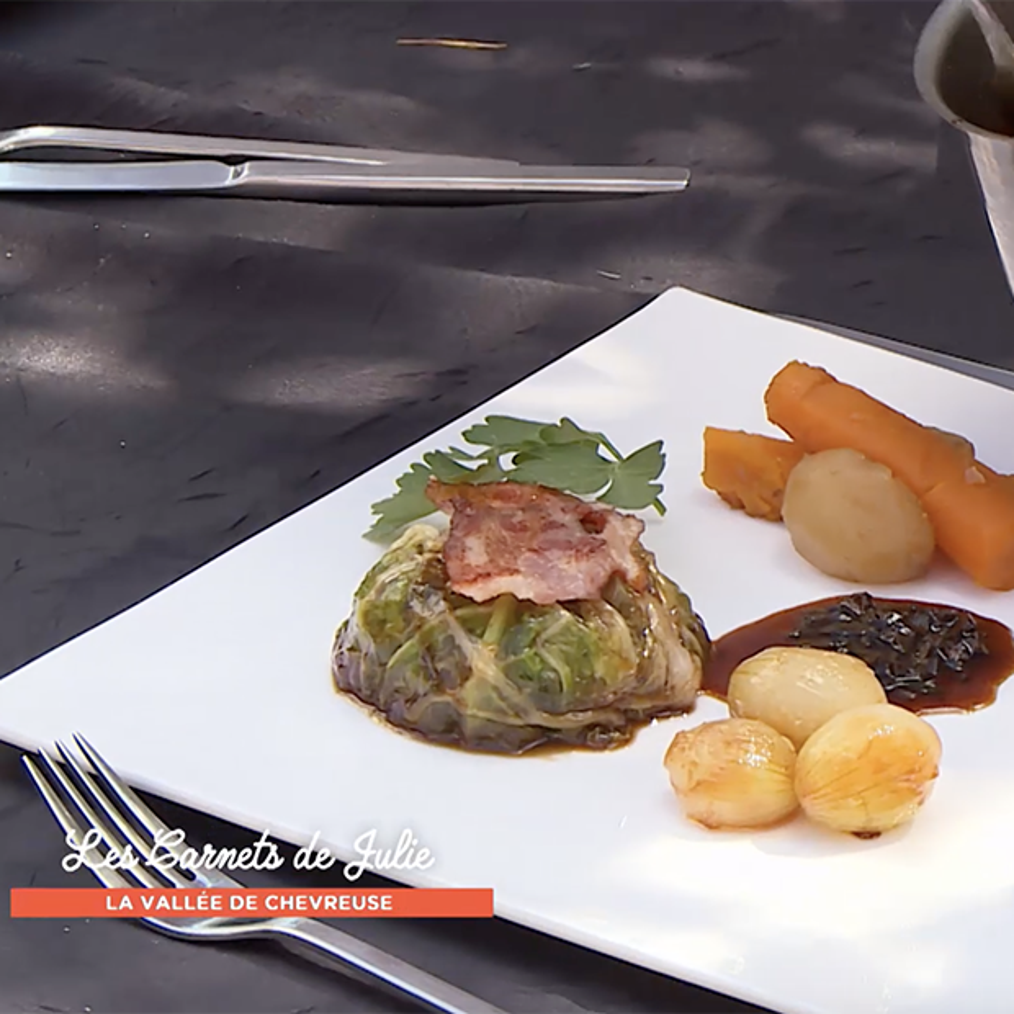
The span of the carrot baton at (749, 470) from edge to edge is 2 centimetres.
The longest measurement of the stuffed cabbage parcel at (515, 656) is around 8 centimetres.
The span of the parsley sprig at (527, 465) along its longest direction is 8 centimetres.
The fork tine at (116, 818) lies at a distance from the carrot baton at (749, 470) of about 20 centimetres.
